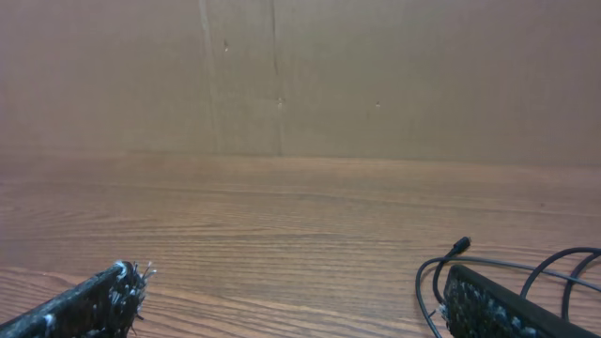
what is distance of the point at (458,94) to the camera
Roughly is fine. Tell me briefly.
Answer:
Around 55 cm.
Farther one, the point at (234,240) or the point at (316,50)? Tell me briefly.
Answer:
The point at (316,50).
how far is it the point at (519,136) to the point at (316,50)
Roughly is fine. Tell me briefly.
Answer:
approx 41 cm
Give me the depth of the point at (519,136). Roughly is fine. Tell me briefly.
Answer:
56 cm.
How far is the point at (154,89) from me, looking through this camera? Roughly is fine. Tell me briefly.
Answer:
About 66 cm.
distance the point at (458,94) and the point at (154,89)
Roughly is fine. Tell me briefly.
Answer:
About 61 cm apart.
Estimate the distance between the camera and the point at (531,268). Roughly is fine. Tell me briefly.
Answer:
That's 33 cm.
